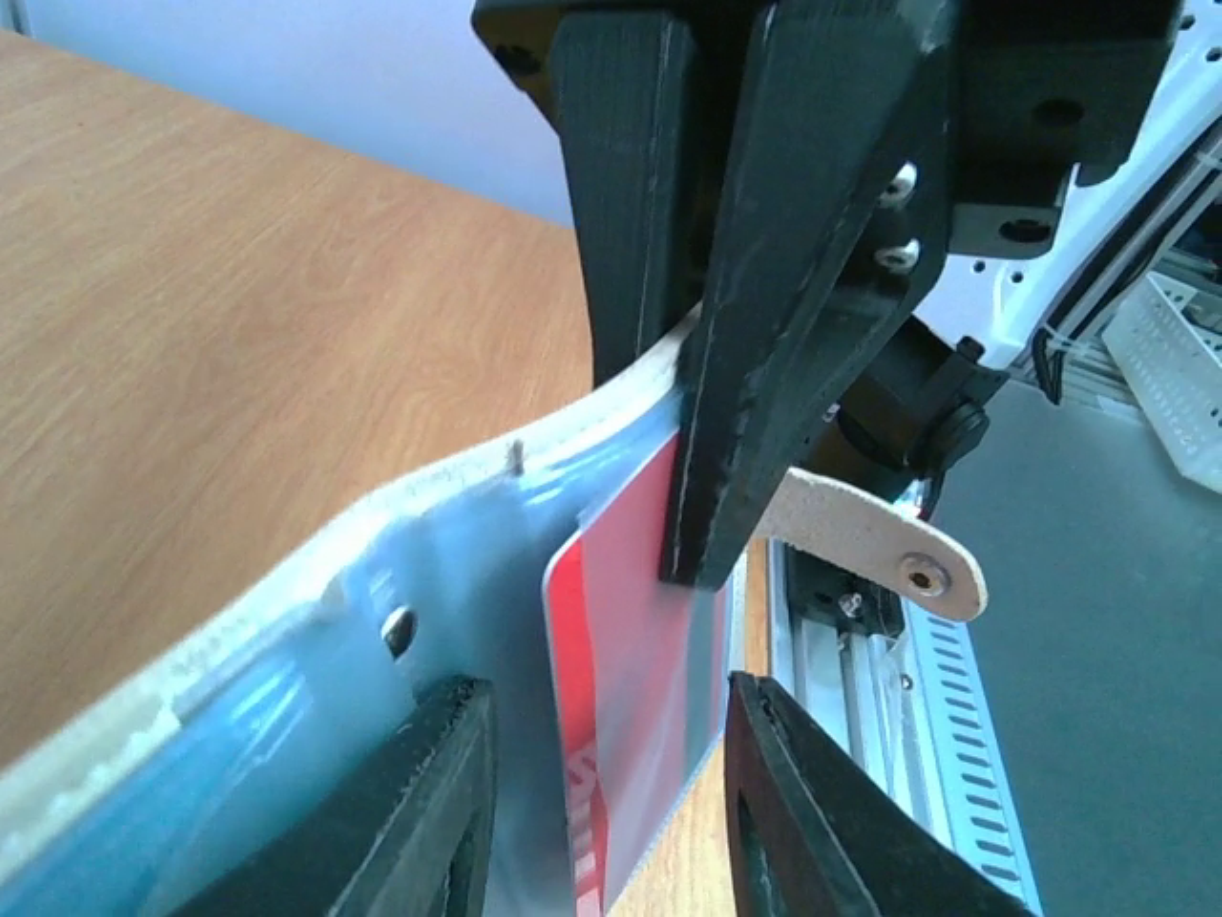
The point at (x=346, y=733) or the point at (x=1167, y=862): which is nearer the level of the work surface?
the point at (x=1167, y=862)
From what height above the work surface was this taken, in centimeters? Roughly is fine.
roughly 31 centimetres
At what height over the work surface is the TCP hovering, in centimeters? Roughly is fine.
roughly 23 centimetres
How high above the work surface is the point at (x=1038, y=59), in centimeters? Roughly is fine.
roughly 30 centimetres
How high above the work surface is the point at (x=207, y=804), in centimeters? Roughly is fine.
roughly 24 centimetres
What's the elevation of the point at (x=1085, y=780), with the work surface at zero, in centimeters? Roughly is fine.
roughly 0 centimetres
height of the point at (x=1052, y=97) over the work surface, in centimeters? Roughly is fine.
roughly 30 centimetres
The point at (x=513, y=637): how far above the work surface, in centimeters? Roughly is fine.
roughly 23 centimetres
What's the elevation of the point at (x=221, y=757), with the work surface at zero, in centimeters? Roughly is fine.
roughly 24 centimetres
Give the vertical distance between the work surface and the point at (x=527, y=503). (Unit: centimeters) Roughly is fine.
roughly 25 centimetres
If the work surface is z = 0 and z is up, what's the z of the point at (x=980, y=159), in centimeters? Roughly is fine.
roughly 28 centimetres
